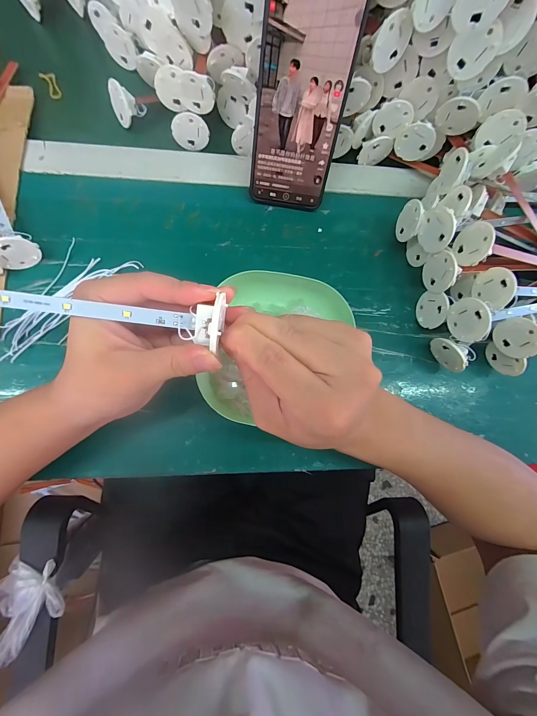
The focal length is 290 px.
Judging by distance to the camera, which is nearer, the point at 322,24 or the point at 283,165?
the point at 322,24

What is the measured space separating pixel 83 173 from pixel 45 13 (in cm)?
22.2

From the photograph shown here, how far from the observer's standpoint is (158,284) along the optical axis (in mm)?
165

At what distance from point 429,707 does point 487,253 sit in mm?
338

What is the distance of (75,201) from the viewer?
0.962 ft

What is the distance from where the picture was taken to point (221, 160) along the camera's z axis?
32.3 centimetres

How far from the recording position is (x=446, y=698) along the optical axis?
0.183m

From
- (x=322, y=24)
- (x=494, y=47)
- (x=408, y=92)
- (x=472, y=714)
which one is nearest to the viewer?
(x=472, y=714)

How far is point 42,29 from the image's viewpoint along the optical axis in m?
0.342

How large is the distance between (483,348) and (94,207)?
435mm

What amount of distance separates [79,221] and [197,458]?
264 millimetres

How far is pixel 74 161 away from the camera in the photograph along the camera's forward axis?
302 millimetres

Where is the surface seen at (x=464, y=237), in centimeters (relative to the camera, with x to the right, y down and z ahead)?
(18.8, -11.5, 27.6)

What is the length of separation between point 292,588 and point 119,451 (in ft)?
0.746

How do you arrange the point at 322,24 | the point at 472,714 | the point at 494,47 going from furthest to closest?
the point at 494,47 > the point at 322,24 > the point at 472,714

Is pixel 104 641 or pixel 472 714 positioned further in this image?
pixel 104 641

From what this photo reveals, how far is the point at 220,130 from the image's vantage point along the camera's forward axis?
33.3cm

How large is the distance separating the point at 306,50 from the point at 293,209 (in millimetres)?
119

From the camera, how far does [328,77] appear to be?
240mm

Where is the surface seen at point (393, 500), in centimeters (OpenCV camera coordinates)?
(19.2, 21.9, 44.4)

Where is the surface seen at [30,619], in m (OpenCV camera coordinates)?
(-0.291, 0.319, 0.351)

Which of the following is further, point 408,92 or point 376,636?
point 408,92

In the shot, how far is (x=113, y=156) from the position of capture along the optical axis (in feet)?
1.015
